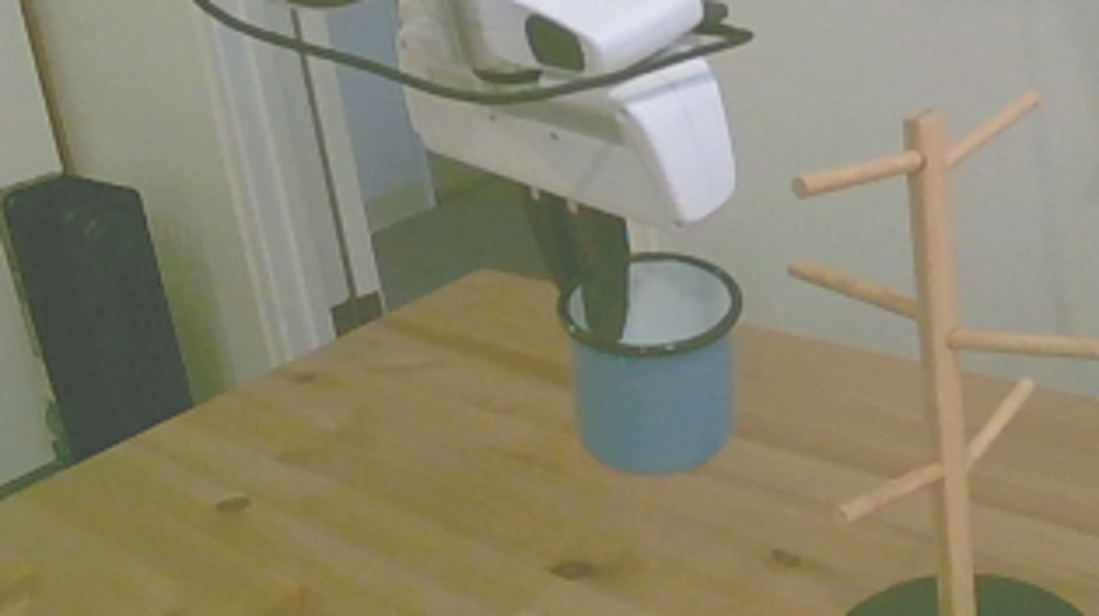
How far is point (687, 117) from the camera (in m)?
0.584
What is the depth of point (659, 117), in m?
0.574
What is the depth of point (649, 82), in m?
0.576
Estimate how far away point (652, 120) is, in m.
0.572
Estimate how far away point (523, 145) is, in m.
0.656
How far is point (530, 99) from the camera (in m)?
0.640
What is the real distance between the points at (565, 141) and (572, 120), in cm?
1.2
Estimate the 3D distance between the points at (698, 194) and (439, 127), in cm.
17.5
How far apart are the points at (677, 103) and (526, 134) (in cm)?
10.1
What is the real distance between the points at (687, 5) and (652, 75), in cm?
3.4
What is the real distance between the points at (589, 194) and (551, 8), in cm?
10.1
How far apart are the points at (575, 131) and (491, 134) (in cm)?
6.8
